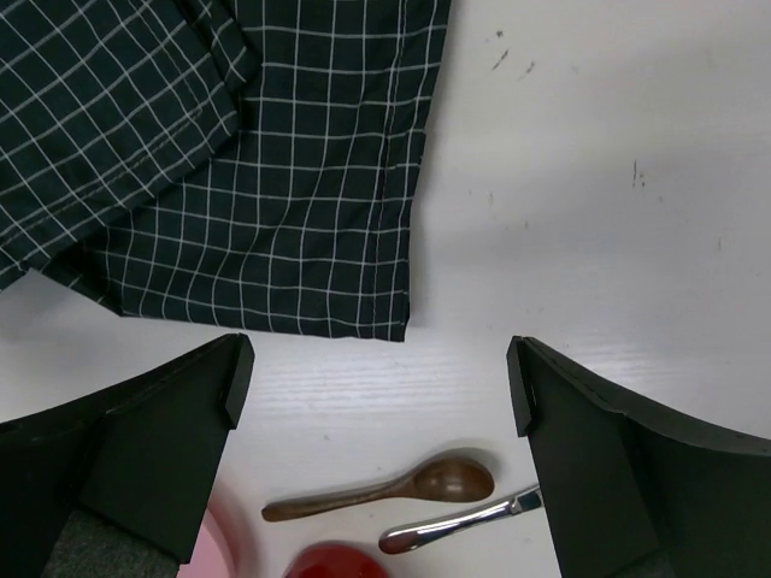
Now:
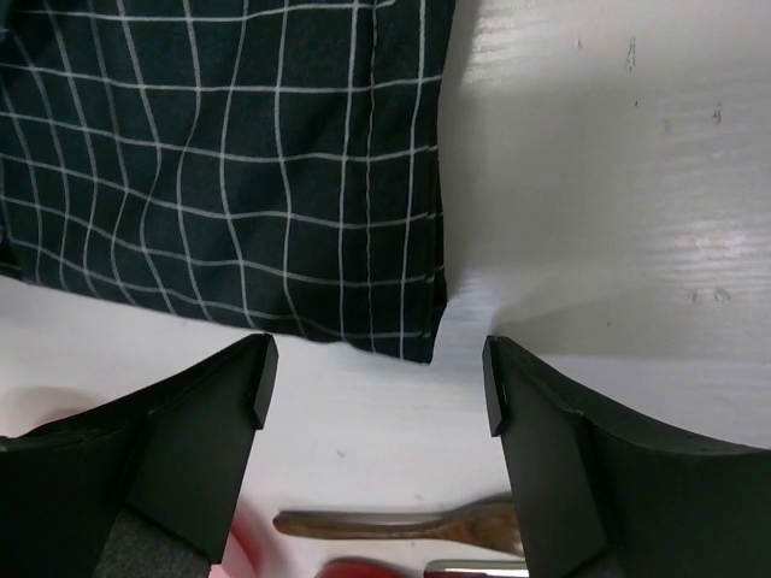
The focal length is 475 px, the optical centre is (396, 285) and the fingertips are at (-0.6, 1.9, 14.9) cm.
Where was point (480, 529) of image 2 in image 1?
[422, 483]
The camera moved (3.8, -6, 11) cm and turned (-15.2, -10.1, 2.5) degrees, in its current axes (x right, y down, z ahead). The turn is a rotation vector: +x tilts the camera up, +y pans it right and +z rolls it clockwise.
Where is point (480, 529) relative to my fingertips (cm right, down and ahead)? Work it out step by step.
Match in image 1: (422, 483)
Lens distortion: small
Corrected for the turn = (422, 483) rotated by (15.2, 10.1, -2.5) degrees = (509, 347)
Shift in y = 347 - 529 = -182 px
Pixels from centre = 347 - 285 = 62 px
Depth = (focal length * move down - pixels from centre * move ahead) / shift = (475 * (-6) - 62 * 11) / (-182) = (-2850 - 682) / (-182) = -3532 / (-182) = 19.4 cm
Right of the camera ~ 3.5 cm
Down from the camera ~ 10.1 cm
From the fingertips = (right, down, depth) - fingertips = (3.5, 10.1, 19.4) - (-0.6, 1.9, 14.9) = (4.1, 8.2, 4.5) cm
Would the fingertips close on that exact spot? no
